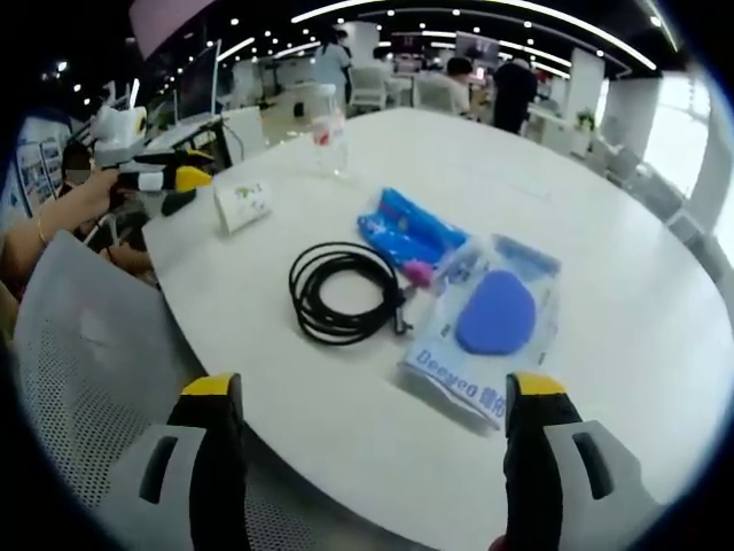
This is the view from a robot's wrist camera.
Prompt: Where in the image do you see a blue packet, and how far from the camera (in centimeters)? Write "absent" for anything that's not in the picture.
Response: (408, 230), 29 cm

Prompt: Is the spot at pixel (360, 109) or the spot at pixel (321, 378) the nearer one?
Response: The spot at pixel (321, 378)

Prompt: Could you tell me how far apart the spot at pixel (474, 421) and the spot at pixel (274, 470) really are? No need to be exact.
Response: 16 cm

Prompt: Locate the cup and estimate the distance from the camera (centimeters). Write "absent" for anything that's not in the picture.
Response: (246, 201), 30 cm

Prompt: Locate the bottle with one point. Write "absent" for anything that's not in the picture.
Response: (330, 129)

